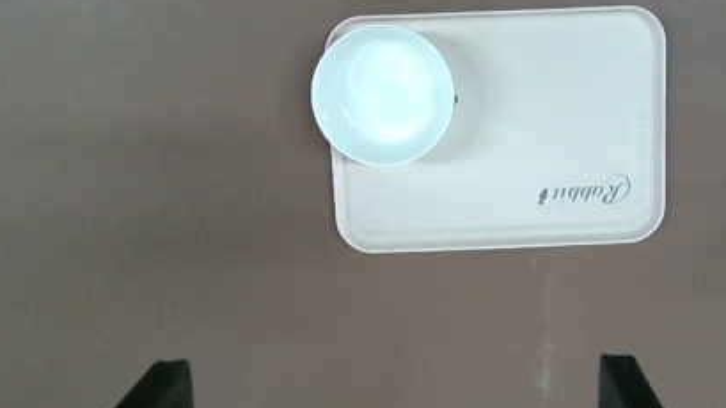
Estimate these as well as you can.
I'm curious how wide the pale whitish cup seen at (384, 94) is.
Around 0.12 m.
